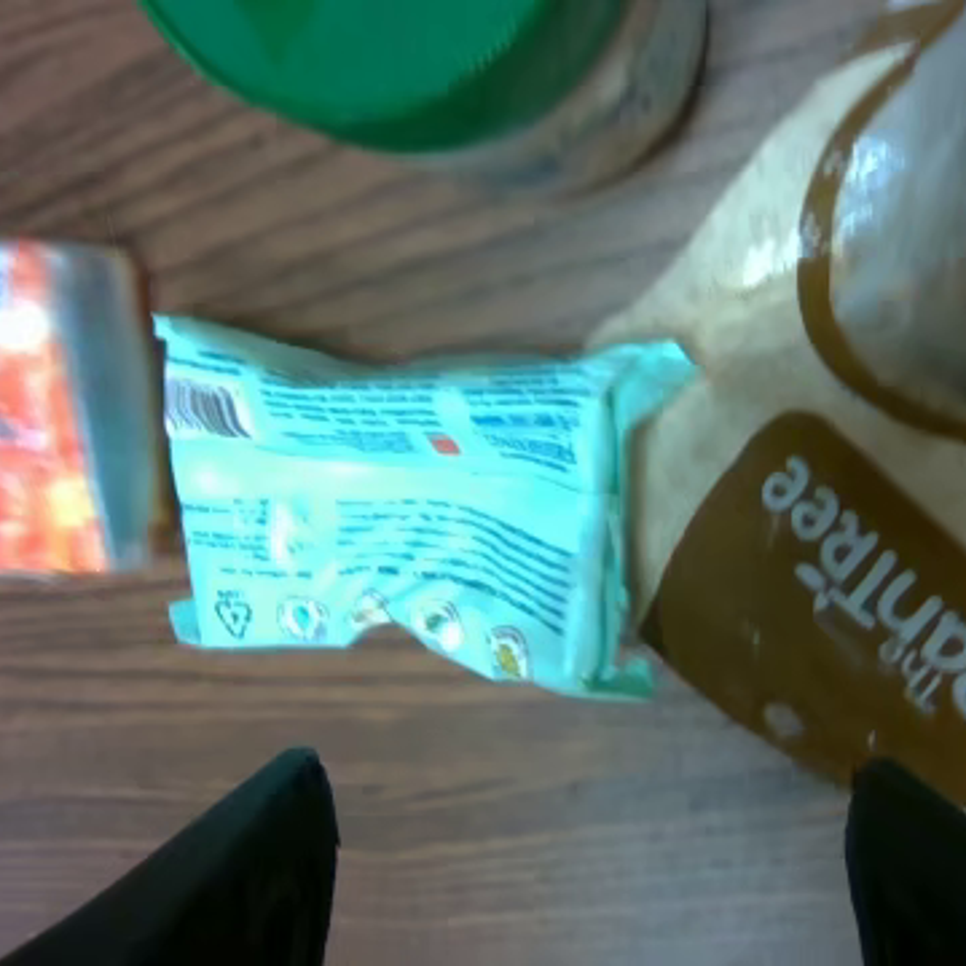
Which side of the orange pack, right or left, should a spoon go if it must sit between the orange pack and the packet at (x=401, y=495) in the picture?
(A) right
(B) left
A
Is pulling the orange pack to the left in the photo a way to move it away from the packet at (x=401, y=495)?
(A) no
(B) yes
B
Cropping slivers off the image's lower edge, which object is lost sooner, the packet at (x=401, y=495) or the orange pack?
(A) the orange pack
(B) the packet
B
